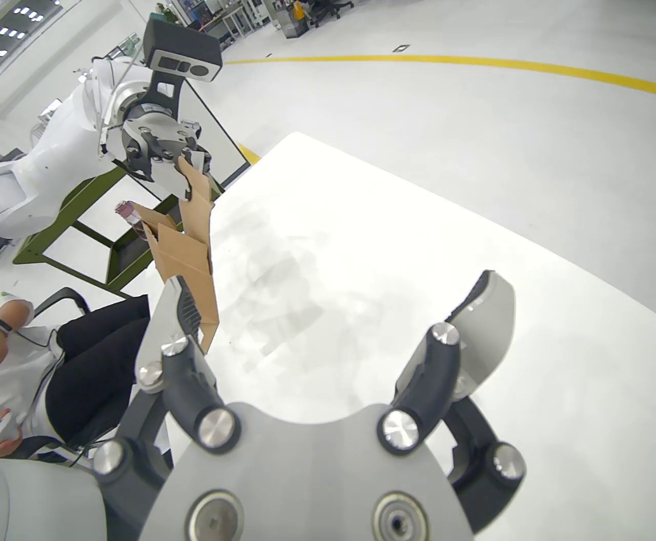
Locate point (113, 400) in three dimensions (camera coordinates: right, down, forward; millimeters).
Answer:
(-600, 422, 634)

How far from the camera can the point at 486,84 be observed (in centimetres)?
142.4

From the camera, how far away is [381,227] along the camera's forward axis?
418 millimetres

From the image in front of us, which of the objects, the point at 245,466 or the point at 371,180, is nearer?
the point at 245,466

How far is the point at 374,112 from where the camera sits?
5.442 feet

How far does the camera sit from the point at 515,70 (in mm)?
1397

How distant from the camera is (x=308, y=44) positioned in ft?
9.26

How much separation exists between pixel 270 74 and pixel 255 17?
1930 mm

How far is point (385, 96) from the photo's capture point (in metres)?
1.72

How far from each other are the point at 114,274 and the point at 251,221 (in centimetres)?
78.5

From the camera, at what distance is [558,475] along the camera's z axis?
190 mm

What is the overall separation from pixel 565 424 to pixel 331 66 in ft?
9.39

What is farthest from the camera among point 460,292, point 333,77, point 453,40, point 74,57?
point 74,57

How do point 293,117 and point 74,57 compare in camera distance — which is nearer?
point 293,117

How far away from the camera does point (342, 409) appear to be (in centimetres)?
30.0

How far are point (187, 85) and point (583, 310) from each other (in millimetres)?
1726

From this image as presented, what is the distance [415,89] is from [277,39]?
2.87 m

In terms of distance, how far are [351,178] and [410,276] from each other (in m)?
0.25

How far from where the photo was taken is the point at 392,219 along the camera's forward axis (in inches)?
16.40

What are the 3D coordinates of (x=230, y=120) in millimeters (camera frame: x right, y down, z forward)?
(-944, -1330, 2412)

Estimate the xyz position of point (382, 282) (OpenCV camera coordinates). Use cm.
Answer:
(8.7, 4.3, 36.7)

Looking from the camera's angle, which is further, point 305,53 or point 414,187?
point 305,53

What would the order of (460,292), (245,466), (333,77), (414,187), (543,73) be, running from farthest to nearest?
(333,77), (543,73), (414,187), (460,292), (245,466)
